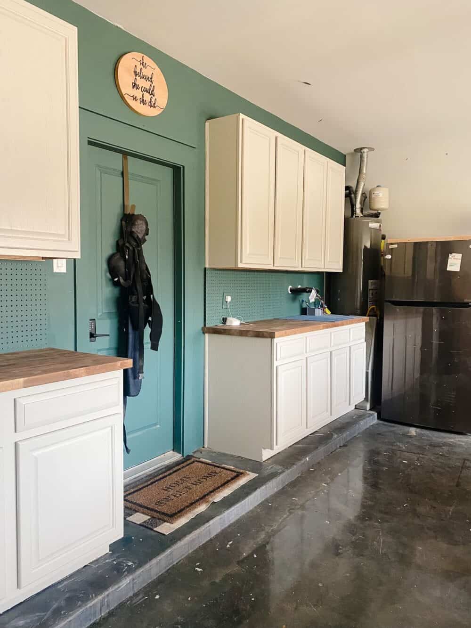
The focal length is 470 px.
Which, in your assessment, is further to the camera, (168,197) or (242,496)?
(168,197)

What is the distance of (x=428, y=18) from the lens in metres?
2.55

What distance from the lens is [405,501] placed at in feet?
9.24

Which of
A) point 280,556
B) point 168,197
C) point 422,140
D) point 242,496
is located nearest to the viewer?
point 280,556

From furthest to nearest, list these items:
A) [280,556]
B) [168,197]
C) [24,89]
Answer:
[168,197], [280,556], [24,89]

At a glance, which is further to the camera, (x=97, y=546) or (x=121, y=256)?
(x=121, y=256)

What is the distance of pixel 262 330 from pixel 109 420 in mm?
1333

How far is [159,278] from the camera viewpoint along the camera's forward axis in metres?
3.09

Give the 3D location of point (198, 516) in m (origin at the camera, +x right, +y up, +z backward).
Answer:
(-0.19, -1.04, -2.42)

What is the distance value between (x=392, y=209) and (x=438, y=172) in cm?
55

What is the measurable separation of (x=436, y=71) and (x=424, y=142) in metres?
1.54

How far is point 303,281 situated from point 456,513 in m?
2.54

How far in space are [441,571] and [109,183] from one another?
264 cm

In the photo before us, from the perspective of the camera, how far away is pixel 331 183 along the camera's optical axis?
4238 mm

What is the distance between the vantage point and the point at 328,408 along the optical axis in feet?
12.6

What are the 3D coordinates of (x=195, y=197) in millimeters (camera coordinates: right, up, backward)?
(-272, 797, -3211)

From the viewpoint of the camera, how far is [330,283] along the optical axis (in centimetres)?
495

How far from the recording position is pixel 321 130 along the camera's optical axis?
4.43 metres

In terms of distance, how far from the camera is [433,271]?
13.4ft

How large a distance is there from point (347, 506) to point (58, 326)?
192 centimetres

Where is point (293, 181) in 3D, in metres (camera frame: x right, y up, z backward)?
(0.45, 1.03, -3.67)

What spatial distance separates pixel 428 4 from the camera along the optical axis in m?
2.42

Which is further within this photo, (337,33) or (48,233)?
(337,33)
